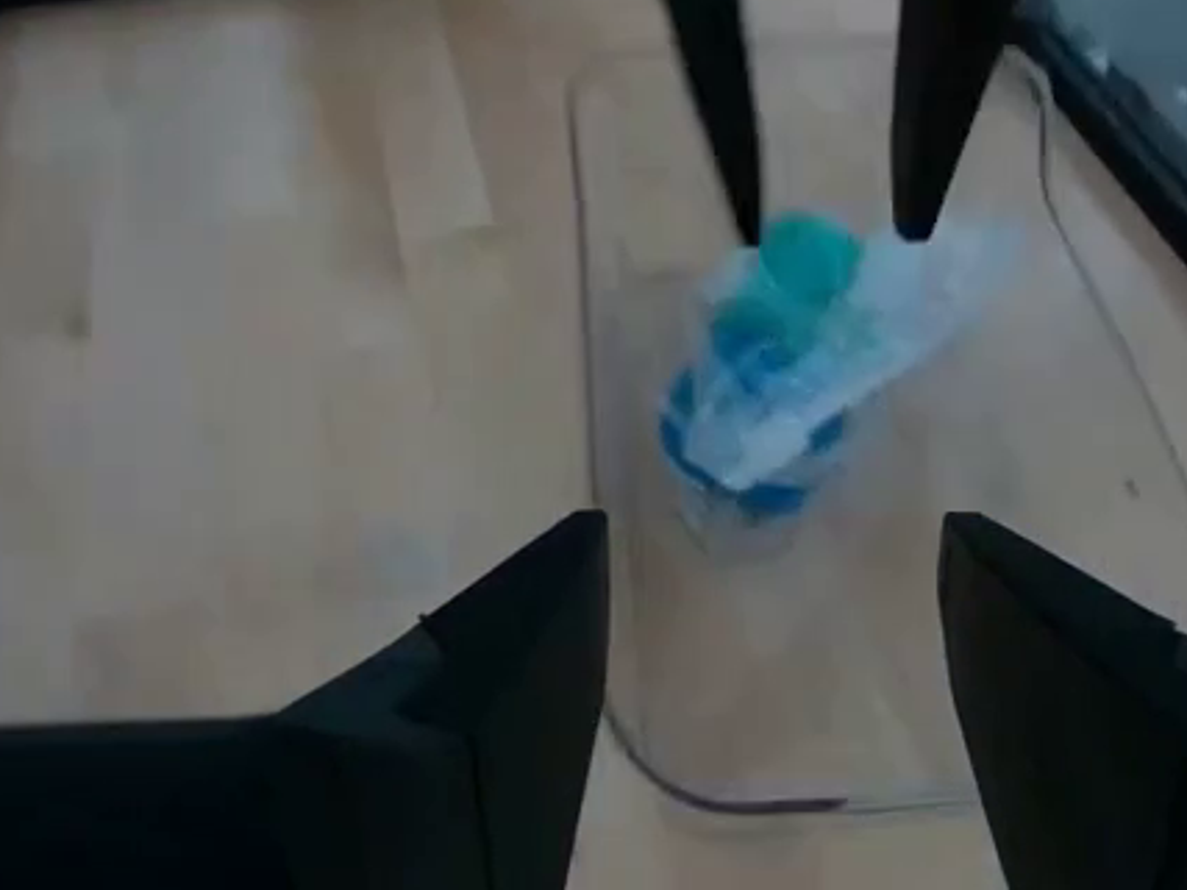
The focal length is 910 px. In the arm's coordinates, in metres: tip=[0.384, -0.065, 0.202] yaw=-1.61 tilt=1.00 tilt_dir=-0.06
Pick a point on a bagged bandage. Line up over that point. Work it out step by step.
Bagged bandage: pixel (804, 251)
Where the gripper would land: (689, 864)
Error right in the picture ≈ 0.036 m
Error up in the picture ≈ 0.178 m
Picture right, in the arm's axes = (cos(yaw), sin(yaw)) = (cos(-1.61), sin(-1.61)) = (-0.039, -0.999)
Picture up, in the arm's axes = (-sin(yaw), cos(yaw)) = (0.999, -0.039)
Move = error right × picture right + error up × picture up = 0.036 × (-0.039, -0.999) + 0.178 × (0.999, -0.039) = (0.176, -0.043) m
Goal = tip + move = (0.384, -0.065) + (0.176, -0.043) = (0.560, -0.108) m
Distance to move = √(0.176² + (-0.043)²) = 0.181 m
Lined up to begin with (within 0.02 m)? 0.181 ≥ 0.02, so no
